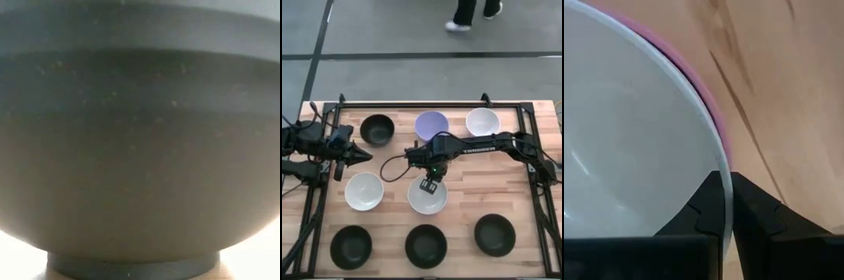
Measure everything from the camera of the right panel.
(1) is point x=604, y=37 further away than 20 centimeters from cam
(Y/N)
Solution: N.
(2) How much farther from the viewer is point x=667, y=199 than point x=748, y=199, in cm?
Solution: ~5.2 centimeters.
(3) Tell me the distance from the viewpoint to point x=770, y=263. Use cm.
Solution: ~6.1 centimeters.
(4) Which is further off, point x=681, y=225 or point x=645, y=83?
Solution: Point x=645, y=83.
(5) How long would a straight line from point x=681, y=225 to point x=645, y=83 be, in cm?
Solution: ~7.0 centimeters.
